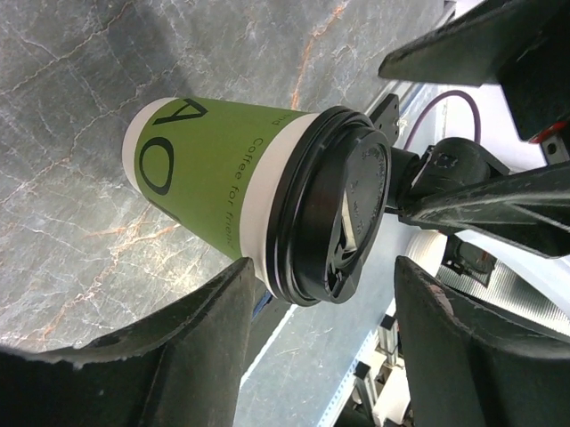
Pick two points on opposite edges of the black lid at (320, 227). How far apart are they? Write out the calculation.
Physical span ≈ 8.0 cm
Opposite edges: (295, 304), (359, 113)
Span in pixels = √((359 - 295)² + (304 - 113)²) = 201 px
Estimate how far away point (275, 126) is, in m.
0.151
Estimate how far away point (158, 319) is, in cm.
8.6
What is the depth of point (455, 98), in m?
0.665
